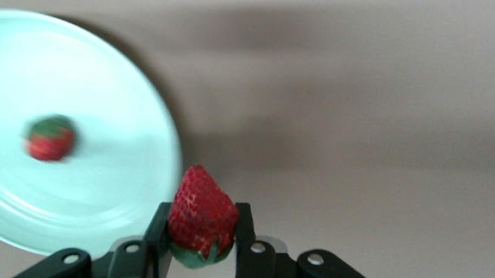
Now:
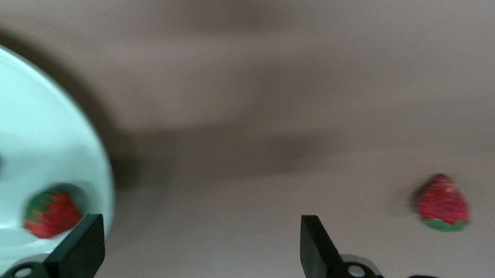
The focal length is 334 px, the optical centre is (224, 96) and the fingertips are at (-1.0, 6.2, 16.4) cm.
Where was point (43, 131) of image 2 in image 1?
[125, 118]
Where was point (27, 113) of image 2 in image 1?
[114, 101]
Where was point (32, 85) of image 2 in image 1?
[124, 76]
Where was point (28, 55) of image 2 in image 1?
[126, 52]
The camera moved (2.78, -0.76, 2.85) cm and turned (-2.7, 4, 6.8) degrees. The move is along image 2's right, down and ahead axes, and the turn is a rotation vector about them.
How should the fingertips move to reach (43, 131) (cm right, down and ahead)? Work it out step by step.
Match in image 1: (125, 118)
Lens distortion: small
Corrected for the turn = (125, 118) rotated by (2.7, -4, -6.8) degrees = (102, 116)
Disparity in x = 102 − 43 = 59 px
Pixels from centre = 102 − 224 = -122 px
Depth = (focal length × move right − pixels from centre × move ahead) / disparity = (334 × 2.78 − (-122) × 2.85) / 59 = (928.52 − (-347.7)) / 59 = 1276.22 / 59 = 21.6 cm
Right of the camera = (x − centre x) × depth / focal length = (43 − 224) × 21.6 / 334 = -11.7 cm
Down from the camera = (y − centre y) × depth / focal length = (131 − 96) × 21.6 / 334 = 2.3 cm
Offset = (right, down, depth) − fingertips = (-11.7, 2.3, 21.6) − (-1.0, 6.2, 16.4) = (-10.7, -3.9, 5.2) cm
Between the fingers? no
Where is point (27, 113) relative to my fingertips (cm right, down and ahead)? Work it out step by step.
Match in image 1: (114, 101)
Lens distortion: small
Corrected for the turn = (114, 101) rotated by (2.7, -4, -6.8) degrees = (88, 100)
Disparity in x = 88 − 27 = 61 px
Pixels from centre = 88 − 224 = -136 px
Depth = (focal length × move right − pixels from centre × move ahead) / disparity = (334 × 2.78 − (-136) × 2.85) / 61 = (928.52 − (-387.6)) / 61 = 1316.12 / 61 = 21.6 cm
Right of the camera ≈ -12.9 cm
Down from the camera ≈ 1.1 cm
Offset = (right, down, depth) − fingertips = (-12.9, 1.1, 21.6) − (-1.0, 6.2, 16.4) = (-11.9, -5.1, 5.2) cm
Between the fingers? no
